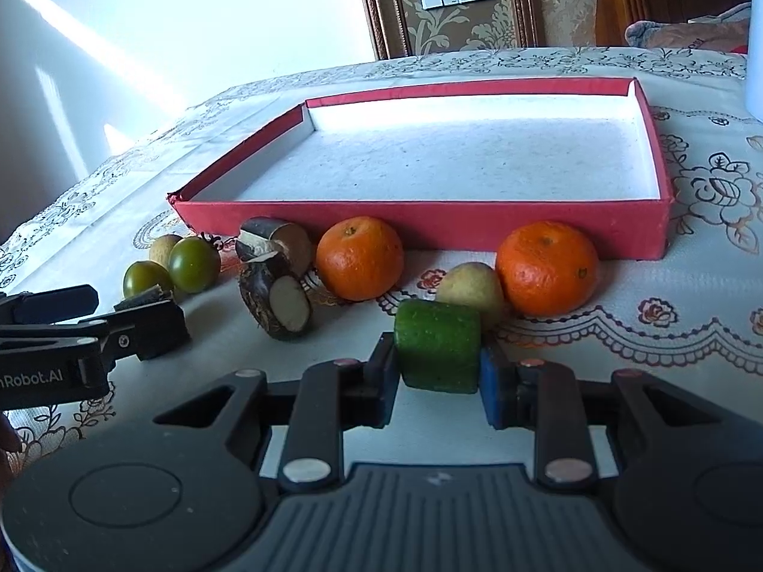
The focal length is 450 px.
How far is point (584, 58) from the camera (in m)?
0.53
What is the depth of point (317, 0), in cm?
88.2
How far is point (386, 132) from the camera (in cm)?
39.5
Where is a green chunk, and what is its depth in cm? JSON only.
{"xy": [436, 336], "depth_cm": 13.2}
